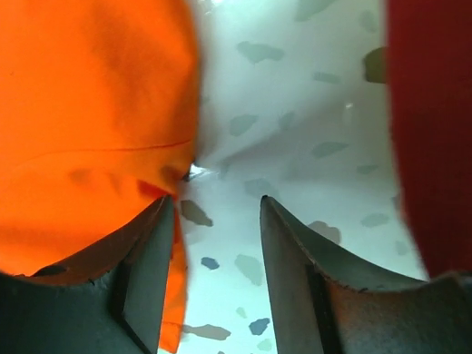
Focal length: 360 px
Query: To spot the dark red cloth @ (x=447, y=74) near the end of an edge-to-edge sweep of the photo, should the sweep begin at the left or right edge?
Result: Left
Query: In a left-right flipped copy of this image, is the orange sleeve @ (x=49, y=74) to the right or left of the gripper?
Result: Right
